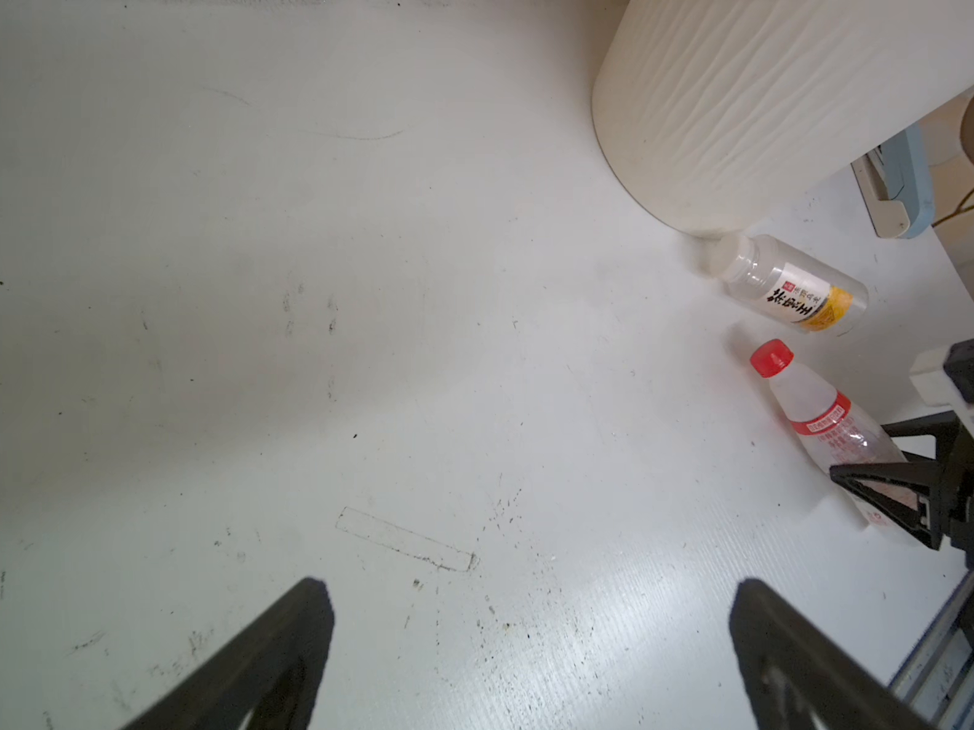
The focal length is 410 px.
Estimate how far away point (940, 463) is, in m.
0.327
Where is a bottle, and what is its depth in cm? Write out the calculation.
Position in the image: (774, 278)
Endpoints: (713, 246), (857, 322)
Size in the image = √((857 - 713)² + (322 - 246)²) = 163 px
Physical size ≈ 15.5 cm
Depth = focal length × physical size / size in the image = 410 × 15.5 / 163 = 39.0 cm
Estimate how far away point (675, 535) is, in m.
0.319
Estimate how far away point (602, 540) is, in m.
0.297
